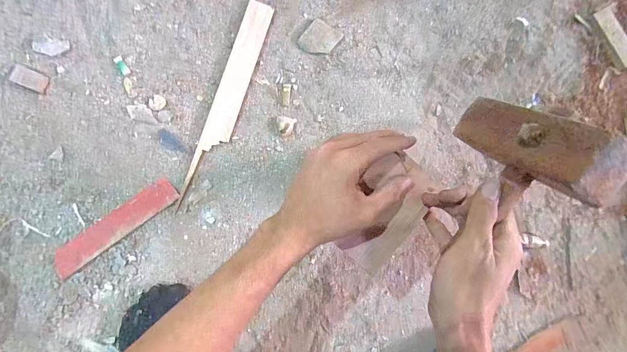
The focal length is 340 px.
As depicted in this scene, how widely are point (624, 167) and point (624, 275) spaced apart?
513 millimetres

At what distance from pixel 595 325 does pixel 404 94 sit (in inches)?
19.52

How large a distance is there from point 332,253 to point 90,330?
33.3 cm

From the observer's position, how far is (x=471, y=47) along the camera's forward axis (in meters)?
0.562

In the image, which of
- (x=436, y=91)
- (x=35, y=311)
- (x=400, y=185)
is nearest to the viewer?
(x=400, y=185)

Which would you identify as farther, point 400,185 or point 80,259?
point 80,259

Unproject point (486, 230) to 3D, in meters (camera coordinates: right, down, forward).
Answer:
(0.141, 0.044, 0.276)

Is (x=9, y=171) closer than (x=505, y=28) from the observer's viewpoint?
Yes

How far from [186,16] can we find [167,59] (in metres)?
0.069

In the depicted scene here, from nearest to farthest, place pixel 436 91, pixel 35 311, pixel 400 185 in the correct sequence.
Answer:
pixel 400 185 < pixel 35 311 < pixel 436 91

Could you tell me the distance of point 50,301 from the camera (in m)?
0.439

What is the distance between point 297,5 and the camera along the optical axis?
1.677 feet

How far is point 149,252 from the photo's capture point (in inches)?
18.02

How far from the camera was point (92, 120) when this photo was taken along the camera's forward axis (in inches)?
17.93

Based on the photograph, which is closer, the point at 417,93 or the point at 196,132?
the point at 196,132

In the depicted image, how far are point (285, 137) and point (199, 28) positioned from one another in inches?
7.90

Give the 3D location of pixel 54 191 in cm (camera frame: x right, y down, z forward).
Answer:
(-34.1, 2.0, 44.6)

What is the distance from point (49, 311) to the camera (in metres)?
0.436

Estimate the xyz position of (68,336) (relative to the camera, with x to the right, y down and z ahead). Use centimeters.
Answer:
(-31.5, 20.6, 43.6)

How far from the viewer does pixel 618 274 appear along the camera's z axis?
1.893 feet

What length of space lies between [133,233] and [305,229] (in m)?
0.278

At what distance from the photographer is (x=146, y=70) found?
470 mm

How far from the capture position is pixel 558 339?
1.811 feet
